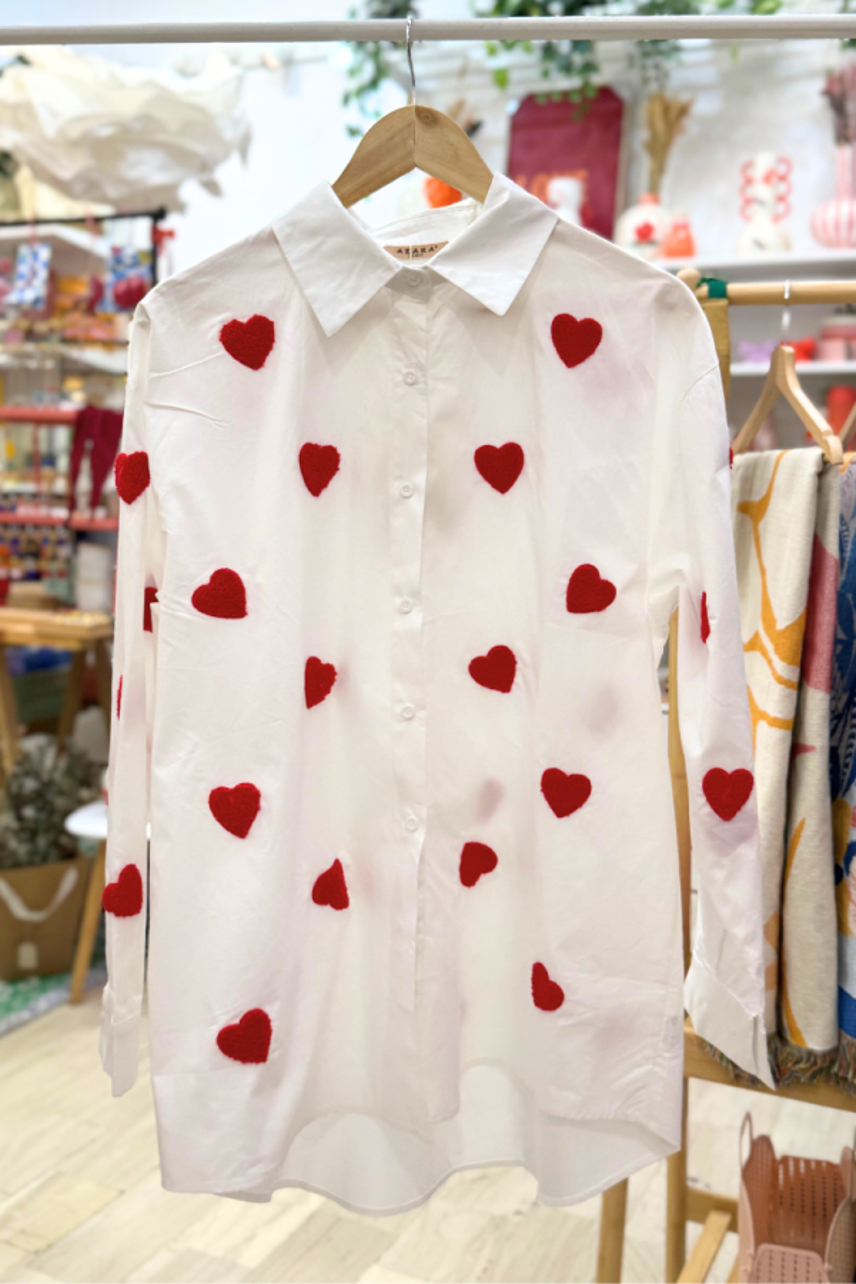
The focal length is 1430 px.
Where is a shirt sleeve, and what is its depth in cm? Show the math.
Location: (129, 729)
Endpoints: (117, 1094), (140, 307)
Apparent span = √((140 - 117)² + (1094 - 307)²) = 787 px
Real span ≈ 61.9 cm
Distance from the camera = focal length × real span / apparent span = 1430 × 61.9 / 787 = 112.5 cm
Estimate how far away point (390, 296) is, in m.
1.130
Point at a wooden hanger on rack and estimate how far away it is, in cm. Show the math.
Location: (414, 151)
Endpoints: (351, 157), (472, 144)
Apparent span = √((472 - 351)² + (157 - 144)²) = 122 px
Real span ≈ 9.4 cm
Distance from the camera = focal length × real span / apparent span = 1430 × 9.4 / 122 = 110.2 cm
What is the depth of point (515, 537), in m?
1.154
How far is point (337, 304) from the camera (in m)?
1.103
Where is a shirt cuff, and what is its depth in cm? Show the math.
Location: (726, 1022)
Endpoints: (688, 972), (775, 1086)
Apparent span = √((775 - 688)² + (1086 - 972)²) = 143 px
Real span ≈ 11.1 cm
Distance from the camera = focal length × real span / apparent span = 1430 × 11.1 / 143 = 111.0 cm
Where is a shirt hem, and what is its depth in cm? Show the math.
Location: (435, 1186)
Endpoints: (170, 1190), (675, 1152)
Apparent span = √((675 - 170)² + (1190 - 1152)²) = 506 px
Real span ≈ 40.7 cm
Distance from the camera = focal length × real span / apparent span = 1430 × 40.7 / 506 = 115.0 cm
